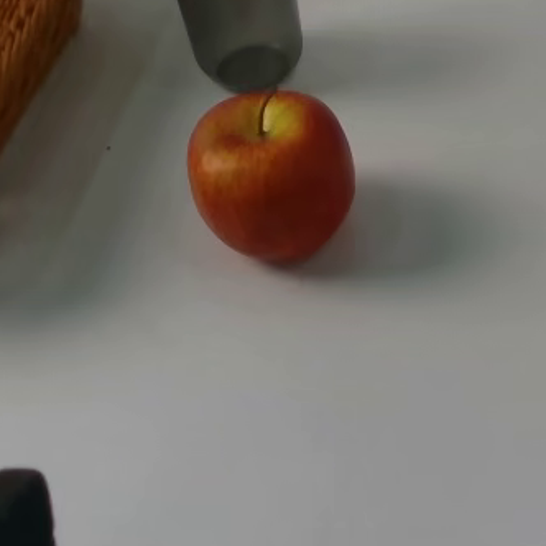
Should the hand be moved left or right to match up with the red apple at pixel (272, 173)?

left

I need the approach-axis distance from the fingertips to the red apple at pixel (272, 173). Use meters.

about 0.329 m

